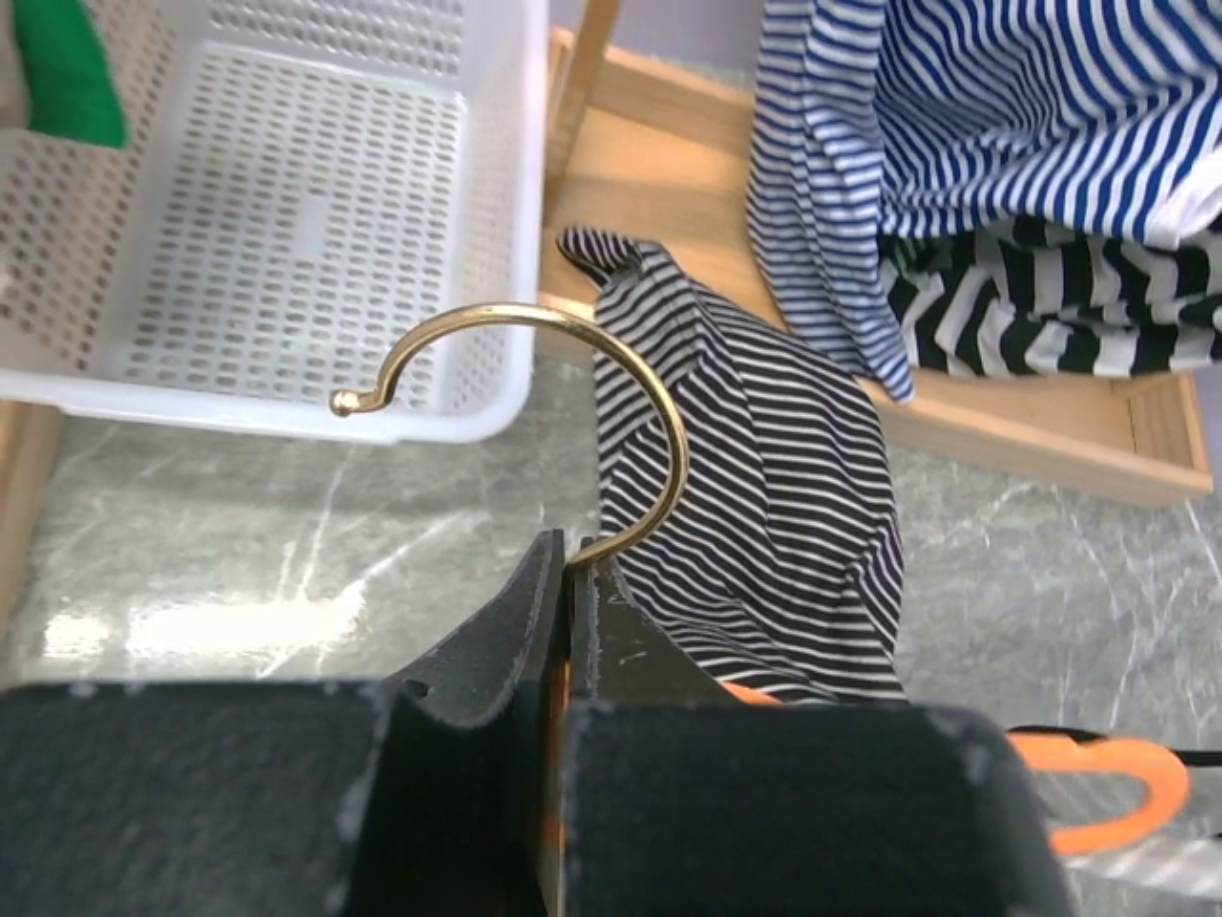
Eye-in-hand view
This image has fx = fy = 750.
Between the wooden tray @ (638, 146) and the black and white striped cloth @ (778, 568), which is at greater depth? the wooden tray
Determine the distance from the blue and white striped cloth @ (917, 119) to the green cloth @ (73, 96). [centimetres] about 40.4 cm
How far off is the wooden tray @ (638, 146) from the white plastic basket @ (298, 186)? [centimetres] about 25.3 cm
